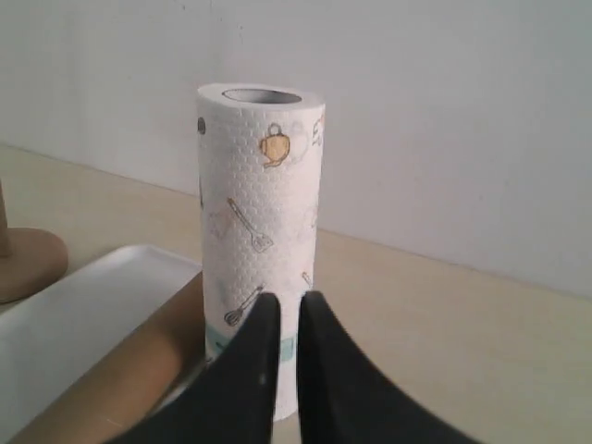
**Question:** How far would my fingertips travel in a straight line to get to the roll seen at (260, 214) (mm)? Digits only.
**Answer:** 163

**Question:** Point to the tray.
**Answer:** (84, 304)

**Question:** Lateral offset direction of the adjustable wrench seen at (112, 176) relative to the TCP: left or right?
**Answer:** Can't see any adjustable wrench

